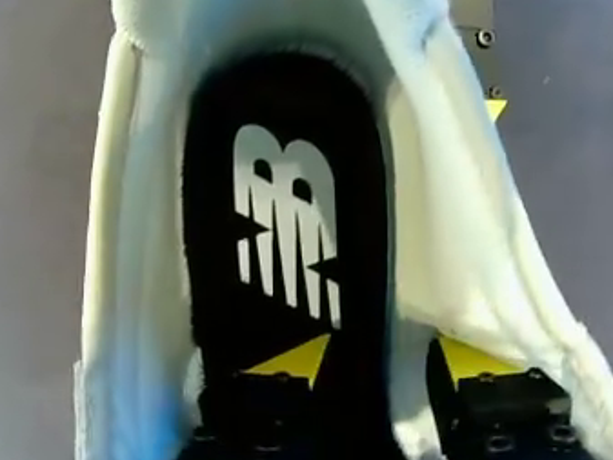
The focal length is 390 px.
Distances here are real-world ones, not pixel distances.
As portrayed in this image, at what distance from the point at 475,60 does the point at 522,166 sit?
0.073 m

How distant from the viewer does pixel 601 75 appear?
0.139m

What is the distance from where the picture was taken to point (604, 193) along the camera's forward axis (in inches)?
5.52

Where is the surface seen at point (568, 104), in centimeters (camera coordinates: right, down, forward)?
(11.9, -5.7, 14.0)

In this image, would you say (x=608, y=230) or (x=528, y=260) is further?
(x=608, y=230)

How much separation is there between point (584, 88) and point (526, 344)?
0.140 m

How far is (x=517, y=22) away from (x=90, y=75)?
20.2 centimetres

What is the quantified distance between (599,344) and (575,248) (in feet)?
0.176

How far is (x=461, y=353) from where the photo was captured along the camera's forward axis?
0.301ft

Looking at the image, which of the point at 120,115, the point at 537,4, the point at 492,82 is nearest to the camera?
the point at 120,115

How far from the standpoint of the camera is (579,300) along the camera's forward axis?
0.141 m

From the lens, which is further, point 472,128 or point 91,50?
point 91,50

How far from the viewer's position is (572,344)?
0.071 metres

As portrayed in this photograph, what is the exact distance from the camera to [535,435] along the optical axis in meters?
0.060

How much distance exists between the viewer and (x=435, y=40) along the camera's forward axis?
0.201ft

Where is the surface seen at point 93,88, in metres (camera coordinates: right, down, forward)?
(-0.101, -0.060, 0.149)

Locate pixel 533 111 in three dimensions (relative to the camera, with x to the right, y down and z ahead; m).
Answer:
(0.098, -0.051, 0.141)

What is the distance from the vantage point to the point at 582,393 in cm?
6.5

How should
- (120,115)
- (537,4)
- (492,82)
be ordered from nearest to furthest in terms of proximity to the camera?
(120,115) → (492,82) → (537,4)

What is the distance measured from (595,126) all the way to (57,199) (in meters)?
0.255

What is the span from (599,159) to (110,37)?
9.43 inches

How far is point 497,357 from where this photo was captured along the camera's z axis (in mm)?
85

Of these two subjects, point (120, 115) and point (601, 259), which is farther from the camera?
point (601, 259)
